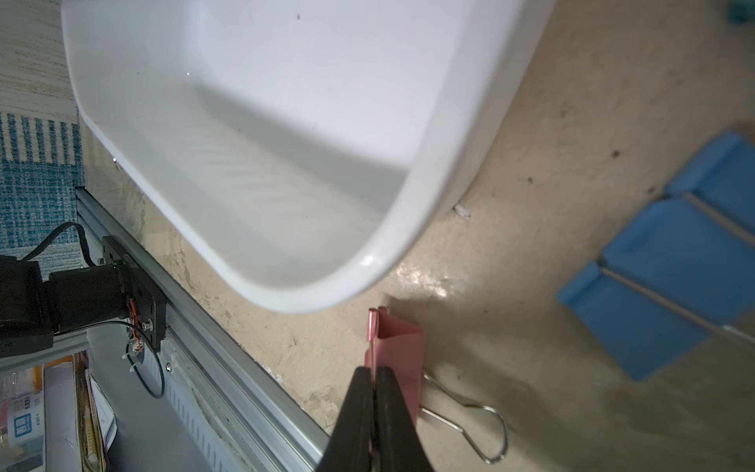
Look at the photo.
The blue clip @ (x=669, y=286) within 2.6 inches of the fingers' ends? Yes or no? No
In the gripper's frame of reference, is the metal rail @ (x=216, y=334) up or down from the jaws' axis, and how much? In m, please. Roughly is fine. Down by 0.09 meters
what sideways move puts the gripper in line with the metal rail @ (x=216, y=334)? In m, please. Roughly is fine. Left by 0.14 meters
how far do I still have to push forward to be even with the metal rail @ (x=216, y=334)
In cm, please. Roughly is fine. About 11 centimeters
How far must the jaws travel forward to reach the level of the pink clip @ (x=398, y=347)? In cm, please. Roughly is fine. About 1 centimeter
